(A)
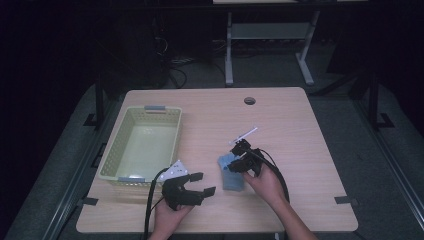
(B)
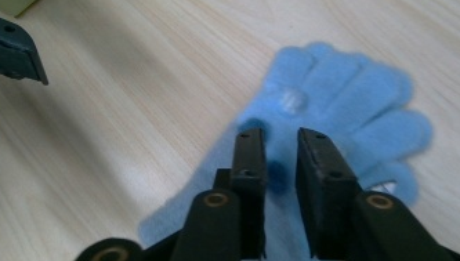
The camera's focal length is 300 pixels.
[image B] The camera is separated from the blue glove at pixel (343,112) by 4.9 inches.
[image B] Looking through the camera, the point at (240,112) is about 6.3 inches away.
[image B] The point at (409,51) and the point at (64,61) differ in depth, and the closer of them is the point at (409,51).
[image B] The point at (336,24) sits 6.3 inches from the camera.
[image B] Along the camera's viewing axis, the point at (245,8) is 6.9 inches out.
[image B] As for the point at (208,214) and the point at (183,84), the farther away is the point at (183,84).
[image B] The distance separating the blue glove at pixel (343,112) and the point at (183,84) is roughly 3.5 inches.
